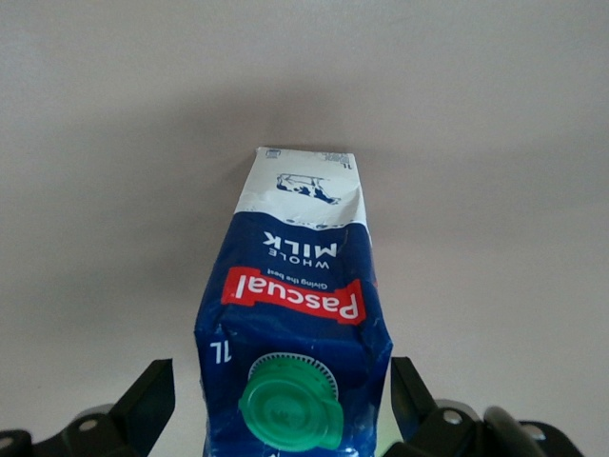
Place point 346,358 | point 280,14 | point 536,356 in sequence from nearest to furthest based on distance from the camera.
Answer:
point 346,358 < point 280,14 < point 536,356

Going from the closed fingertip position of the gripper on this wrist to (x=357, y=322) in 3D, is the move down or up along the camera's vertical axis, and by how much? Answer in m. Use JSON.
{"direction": "up", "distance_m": 0.026}

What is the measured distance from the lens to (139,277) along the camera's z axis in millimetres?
340

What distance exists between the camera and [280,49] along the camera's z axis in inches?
10.01

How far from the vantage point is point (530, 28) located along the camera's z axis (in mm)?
250

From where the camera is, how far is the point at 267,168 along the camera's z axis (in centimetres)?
24.2

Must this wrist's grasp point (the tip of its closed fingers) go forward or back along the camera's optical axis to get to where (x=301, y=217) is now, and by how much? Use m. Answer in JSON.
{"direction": "forward", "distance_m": 0.034}

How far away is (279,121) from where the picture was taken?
0.277m

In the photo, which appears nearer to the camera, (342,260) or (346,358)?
(346,358)

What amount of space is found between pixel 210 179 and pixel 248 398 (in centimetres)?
21.0

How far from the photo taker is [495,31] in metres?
0.250

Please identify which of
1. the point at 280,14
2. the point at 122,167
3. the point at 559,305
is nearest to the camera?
the point at 280,14

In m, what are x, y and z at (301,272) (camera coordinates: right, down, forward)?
(-0.002, 0.018, 0.159)

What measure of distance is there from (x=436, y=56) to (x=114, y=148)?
249 millimetres

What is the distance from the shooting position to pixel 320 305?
0.469 feet

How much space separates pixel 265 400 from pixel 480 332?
32.4 centimetres

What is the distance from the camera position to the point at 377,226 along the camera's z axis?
0.318 meters

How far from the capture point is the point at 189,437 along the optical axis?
450 mm

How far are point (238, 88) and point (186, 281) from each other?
18.0cm

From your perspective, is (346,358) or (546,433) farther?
(346,358)

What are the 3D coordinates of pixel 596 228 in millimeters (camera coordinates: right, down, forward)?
(256, -1, 322)

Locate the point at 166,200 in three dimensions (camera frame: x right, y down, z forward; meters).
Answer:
(-0.117, -0.025, 0.305)

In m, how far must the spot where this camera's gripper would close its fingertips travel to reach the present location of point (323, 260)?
0.050

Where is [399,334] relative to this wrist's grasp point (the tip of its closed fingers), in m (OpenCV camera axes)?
(0.105, 0.047, 0.211)

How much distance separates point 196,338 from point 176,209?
0.200m

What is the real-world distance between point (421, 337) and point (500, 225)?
0.455 ft

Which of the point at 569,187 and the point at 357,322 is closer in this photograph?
the point at 357,322
